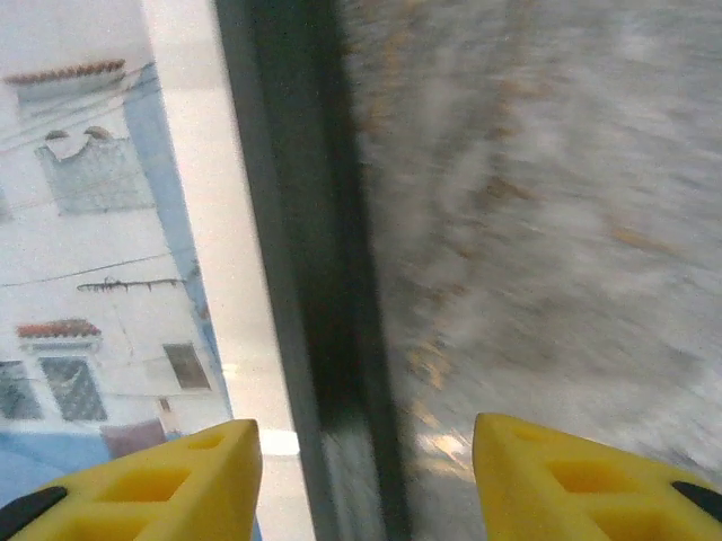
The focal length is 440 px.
[request] please estimate depth for the spot at pixel x=496, y=493
Tell me briefly.
[reply] 3.1 inches.
[request] From this vantage point, how far off is the spot at pixel x=486, y=123? Tell me briefly.
[reply] I'd estimate 3.8 inches.
[request] please estimate depth for the spot at pixel x=102, y=214
Tell me briefly.
[reply] I'd say 4.8 inches.
[request] I need the actual distance from the spot at pixel x=496, y=493 to the spot at pixel x=102, y=214, not the on-screen one. Tell me briefly.
[reply] Estimated: 4.7 inches.
[request] As seen in the photo, which lies farther from the camera: the spot at pixel x=202, y=397 or the spot at pixel x=439, y=344? Tell me briefly.
[reply] My answer is the spot at pixel x=202, y=397.
[request] Camera-to-spot at pixel x=296, y=229 range? Tell me briefly.
[reply] About 4.1 inches.
